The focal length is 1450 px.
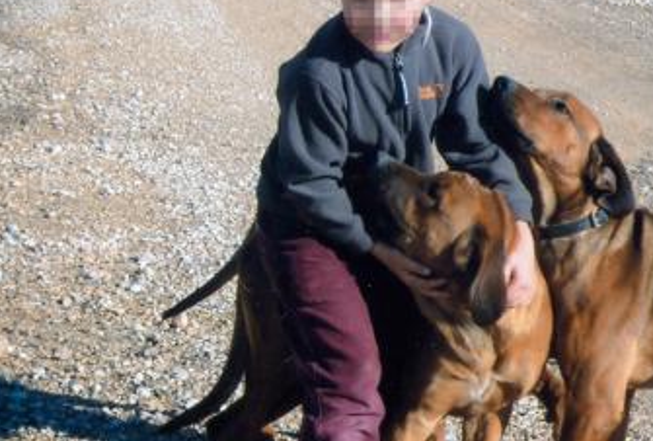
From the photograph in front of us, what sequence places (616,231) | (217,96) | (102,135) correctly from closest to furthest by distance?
(616,231)
(102,135)
(217,96)

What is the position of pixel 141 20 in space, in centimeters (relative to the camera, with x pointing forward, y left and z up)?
(1499, 187, 202)

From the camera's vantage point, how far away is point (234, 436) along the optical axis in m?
4.54

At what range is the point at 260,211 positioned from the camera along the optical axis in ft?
14.1

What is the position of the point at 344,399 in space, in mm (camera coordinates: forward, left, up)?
(4039, -48, -499)

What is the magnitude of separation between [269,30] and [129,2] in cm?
171

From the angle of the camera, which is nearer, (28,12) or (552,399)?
(552,399)

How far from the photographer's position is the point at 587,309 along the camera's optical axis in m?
4.57

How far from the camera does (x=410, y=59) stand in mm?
4115

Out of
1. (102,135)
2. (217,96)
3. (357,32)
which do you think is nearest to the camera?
(357,32)

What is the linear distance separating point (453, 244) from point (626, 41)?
11128 millimetres

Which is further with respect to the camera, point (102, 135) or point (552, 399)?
point (102, 135)

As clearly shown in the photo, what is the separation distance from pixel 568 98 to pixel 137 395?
81.7 inches

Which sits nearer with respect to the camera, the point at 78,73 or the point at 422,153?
the point at 422,153

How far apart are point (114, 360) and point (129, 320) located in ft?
1.60

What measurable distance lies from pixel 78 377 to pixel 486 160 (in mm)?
2218

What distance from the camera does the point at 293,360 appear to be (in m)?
4.35

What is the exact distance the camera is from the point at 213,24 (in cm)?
1531

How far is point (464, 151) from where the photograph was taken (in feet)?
14.3

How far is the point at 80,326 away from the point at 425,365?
256 centimetres

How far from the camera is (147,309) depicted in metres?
6.69

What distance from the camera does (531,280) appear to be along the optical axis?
13.8 feet

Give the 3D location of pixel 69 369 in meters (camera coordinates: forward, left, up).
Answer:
(5.89, 1.03, -0.60)
